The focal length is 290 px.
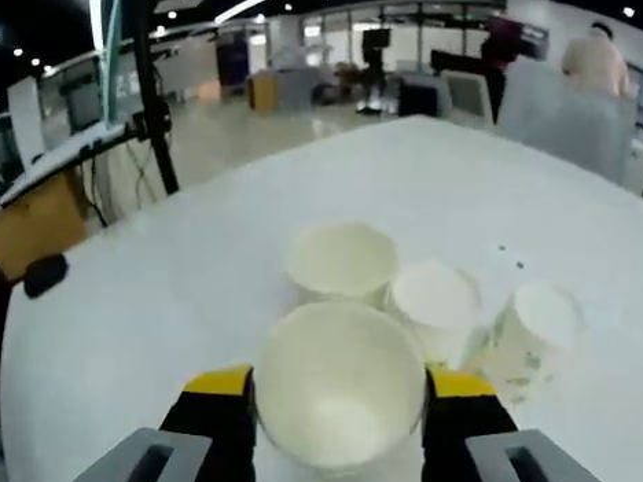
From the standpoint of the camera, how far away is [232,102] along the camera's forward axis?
5425 millimetres

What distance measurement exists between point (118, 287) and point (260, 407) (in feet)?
0.967

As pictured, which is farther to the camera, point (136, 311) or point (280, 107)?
point (280, 107)

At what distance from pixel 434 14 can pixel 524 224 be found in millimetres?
5836

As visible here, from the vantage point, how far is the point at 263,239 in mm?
345

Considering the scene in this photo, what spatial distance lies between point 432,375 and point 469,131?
0.874 meters

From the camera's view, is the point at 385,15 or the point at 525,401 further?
the point at 385,15

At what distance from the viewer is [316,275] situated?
0.174m

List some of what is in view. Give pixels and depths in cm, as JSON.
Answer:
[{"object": "white round table", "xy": [157, 306], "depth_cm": 25.9}]

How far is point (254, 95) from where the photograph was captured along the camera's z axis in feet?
15.782

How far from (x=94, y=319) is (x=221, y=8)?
6.464m

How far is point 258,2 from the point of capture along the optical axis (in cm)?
423.3

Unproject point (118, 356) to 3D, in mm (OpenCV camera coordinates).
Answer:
(-189, 106, 207)

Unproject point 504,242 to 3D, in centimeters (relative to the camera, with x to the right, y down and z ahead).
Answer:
(22.5, 0.2, 30.9)

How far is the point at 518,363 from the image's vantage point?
0.127 meters

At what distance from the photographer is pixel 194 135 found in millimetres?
4140

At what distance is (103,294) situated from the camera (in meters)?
0.274

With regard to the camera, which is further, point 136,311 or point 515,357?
point 136,311
